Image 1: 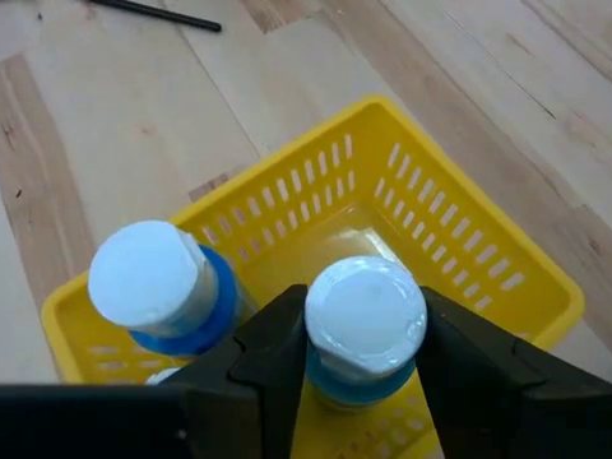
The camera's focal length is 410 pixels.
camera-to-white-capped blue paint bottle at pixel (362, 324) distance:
0.086 meters
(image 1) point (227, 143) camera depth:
0.236 meters
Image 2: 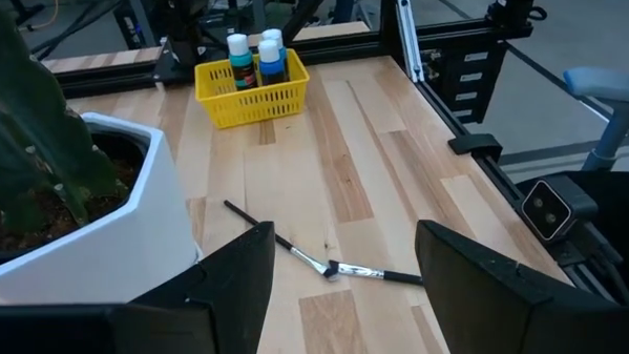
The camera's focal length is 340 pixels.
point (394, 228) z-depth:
0.341 meters
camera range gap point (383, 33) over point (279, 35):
0.148 meters
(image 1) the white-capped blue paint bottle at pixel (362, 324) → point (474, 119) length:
0.188 meters
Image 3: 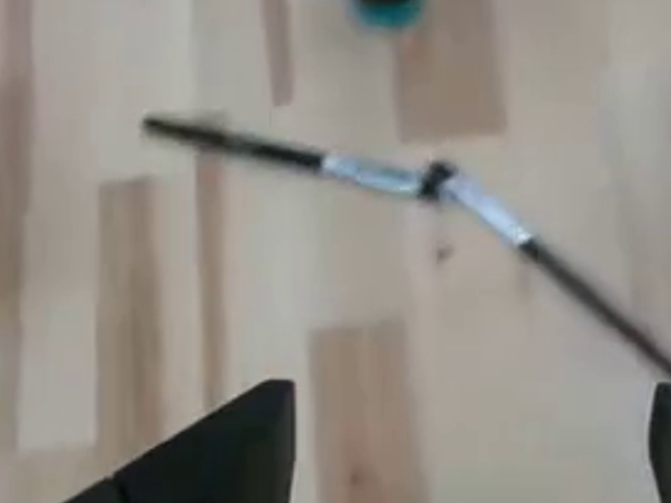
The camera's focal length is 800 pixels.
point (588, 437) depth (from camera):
0.291 meters
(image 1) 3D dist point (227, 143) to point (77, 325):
0.127 meters
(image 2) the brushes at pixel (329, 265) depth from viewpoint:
0.314 meters
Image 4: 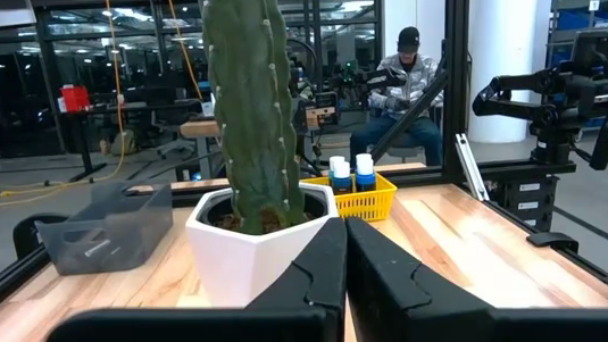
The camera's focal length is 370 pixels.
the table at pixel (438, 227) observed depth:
0.584 meters
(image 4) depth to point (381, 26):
3.901 meters
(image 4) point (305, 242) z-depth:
0.297 meters
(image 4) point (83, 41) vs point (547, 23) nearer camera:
Point (547, 23)
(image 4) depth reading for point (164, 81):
4.162 meters
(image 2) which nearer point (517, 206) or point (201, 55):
Point (517, 206)
